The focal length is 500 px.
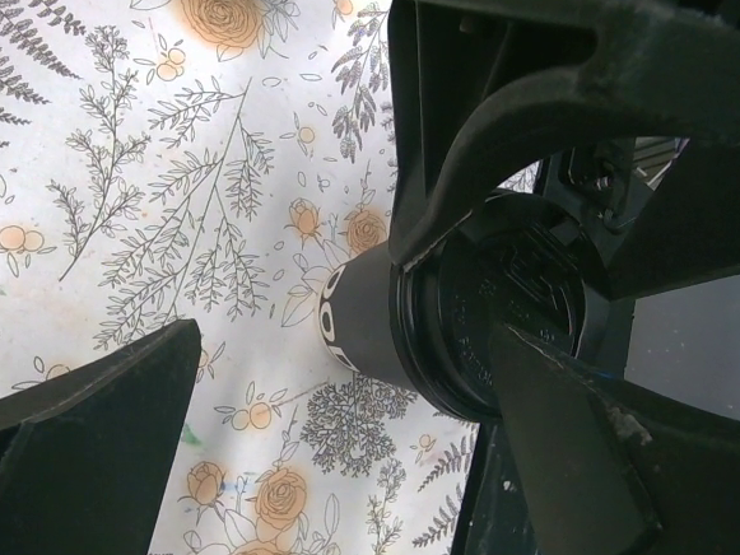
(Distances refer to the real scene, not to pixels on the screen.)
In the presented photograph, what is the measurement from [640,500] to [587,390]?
22 mm

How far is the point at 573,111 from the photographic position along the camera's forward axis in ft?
0.217

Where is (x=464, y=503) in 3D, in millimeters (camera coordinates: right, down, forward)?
(58, 139, 308)

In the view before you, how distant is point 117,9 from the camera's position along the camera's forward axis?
0.230 m

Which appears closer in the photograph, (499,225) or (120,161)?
(499,225)

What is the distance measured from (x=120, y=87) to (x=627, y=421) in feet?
0.799

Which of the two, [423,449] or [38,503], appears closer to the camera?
[38,503]

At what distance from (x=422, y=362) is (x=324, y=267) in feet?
0.387

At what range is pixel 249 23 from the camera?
0.264 meters

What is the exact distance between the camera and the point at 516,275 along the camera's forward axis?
6.96 inches

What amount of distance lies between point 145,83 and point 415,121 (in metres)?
0.158

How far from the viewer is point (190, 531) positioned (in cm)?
22.4

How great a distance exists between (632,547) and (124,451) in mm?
93

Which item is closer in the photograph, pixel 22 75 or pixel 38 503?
pixel 38 503

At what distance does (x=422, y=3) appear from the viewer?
0.111 metres

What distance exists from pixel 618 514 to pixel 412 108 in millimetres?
109

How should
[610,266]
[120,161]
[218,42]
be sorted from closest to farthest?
[610,266] < [120,161] < [218,42]

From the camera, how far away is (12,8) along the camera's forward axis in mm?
208

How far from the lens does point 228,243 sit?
0.246 meters

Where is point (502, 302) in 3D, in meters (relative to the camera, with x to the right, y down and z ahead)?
(0.045, 0.009, 0.174)

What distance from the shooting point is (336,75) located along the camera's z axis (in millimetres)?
288

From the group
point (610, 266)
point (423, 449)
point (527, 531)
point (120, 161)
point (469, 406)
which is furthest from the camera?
point (527, 531)

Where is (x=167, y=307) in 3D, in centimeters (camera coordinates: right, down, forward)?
(-9.4, 1.4, 22.9)
